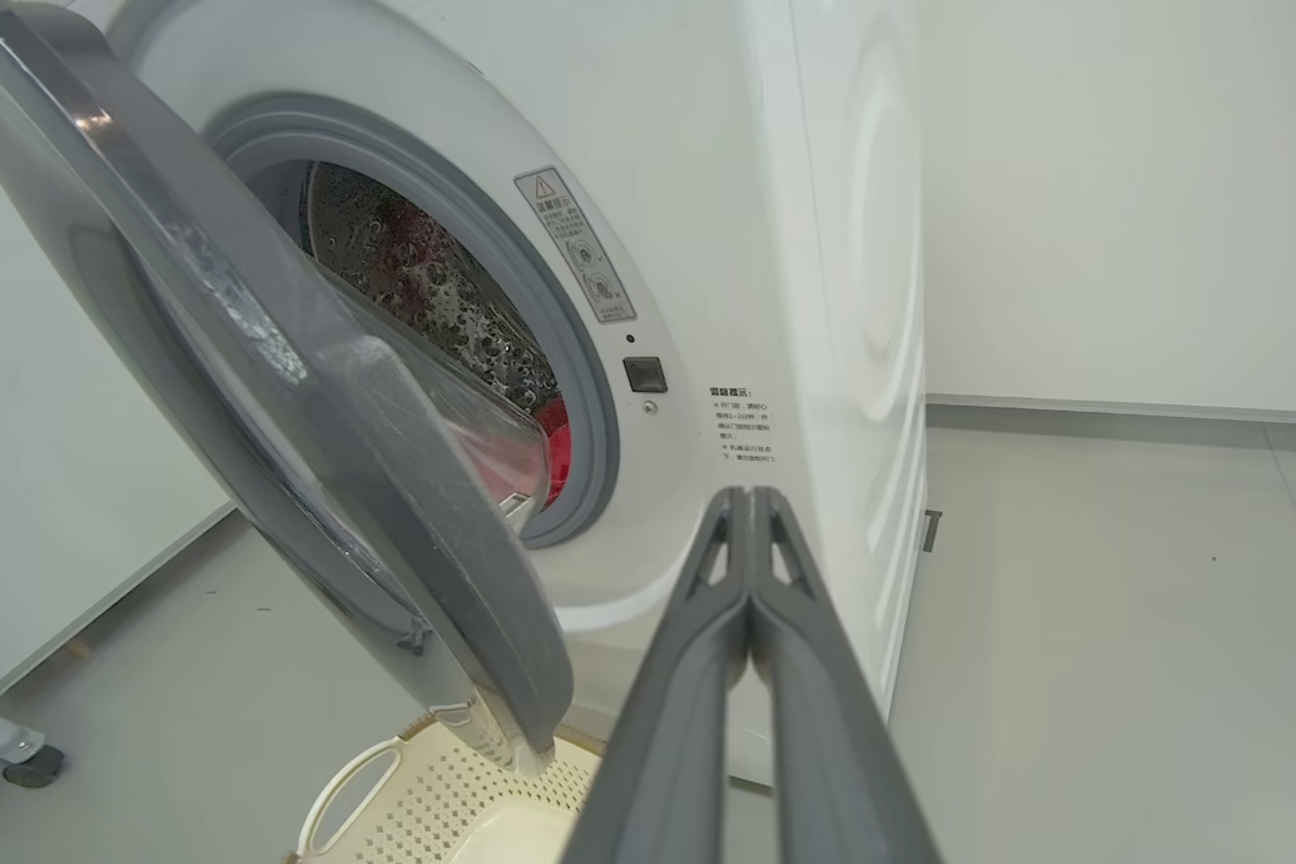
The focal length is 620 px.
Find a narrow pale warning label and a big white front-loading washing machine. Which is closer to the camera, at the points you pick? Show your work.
Narrow pale warning label: at (545, 192), depth ≈ 27.2 cm
Big white front-loading washing machine: at (645, 154), depth ≈ 23.9 cm
Comparison: 23.9 < 27.2
Closer to the camera: big white front-loading washing machine
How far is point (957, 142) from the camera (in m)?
0.682
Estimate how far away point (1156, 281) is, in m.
0.694
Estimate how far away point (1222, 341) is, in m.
0.708
